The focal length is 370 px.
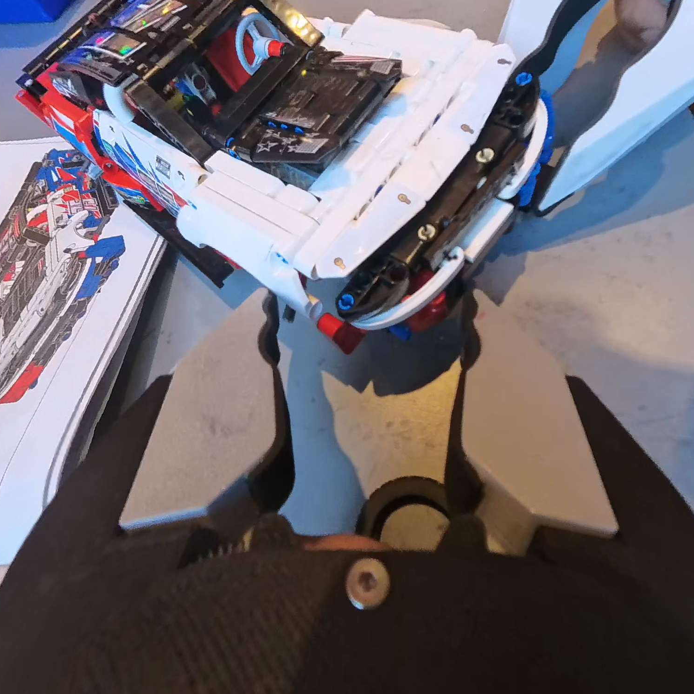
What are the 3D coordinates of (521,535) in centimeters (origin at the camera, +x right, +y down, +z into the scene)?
(3.0, 3.2, 6.4)

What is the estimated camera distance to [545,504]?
63mm

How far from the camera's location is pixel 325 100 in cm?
12.3

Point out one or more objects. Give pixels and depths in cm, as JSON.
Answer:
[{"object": "grey table", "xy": [601, 359], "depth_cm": 14.3}, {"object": "instruction booklet", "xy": [23, 311], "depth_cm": 22.2}]

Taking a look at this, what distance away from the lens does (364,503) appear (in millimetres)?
151

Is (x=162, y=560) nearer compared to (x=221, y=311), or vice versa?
(x=162, y=560)

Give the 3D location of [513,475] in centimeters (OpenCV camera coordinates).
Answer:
(3.0, 2.3, 6.7)

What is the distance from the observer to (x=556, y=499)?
6.4 centimetres

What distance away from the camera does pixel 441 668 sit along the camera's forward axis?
0.045 metres

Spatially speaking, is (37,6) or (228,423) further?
(37,6)

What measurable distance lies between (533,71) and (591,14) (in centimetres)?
4.0

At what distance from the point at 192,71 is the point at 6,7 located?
13.68 inches

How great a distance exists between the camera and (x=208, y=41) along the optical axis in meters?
0.146

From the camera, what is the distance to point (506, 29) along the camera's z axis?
0.139m

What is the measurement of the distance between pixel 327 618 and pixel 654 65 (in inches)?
7.13

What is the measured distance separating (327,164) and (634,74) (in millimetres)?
113

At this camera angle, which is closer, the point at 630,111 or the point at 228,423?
the point at 228,423

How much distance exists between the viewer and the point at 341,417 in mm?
164
